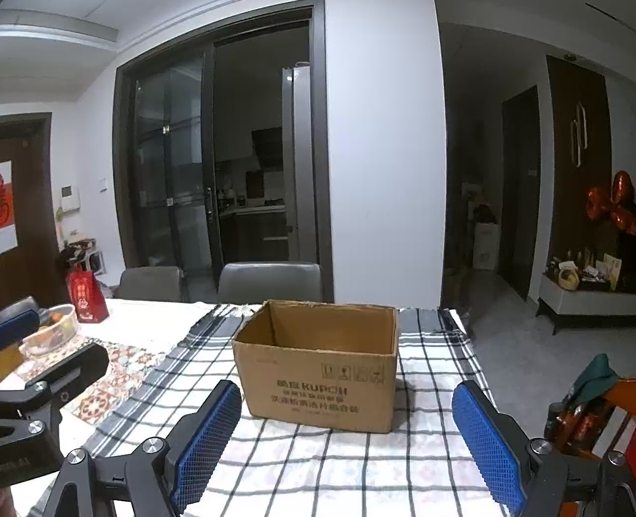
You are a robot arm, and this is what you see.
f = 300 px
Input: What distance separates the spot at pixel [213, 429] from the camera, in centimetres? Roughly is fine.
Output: 9
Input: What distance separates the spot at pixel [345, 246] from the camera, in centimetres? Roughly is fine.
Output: 160
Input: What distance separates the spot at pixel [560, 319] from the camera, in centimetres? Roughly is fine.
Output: 182
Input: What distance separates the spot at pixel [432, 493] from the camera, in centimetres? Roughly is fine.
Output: 27
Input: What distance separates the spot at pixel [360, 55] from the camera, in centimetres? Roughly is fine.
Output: 130
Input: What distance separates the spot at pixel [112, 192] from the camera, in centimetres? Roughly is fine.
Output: 182
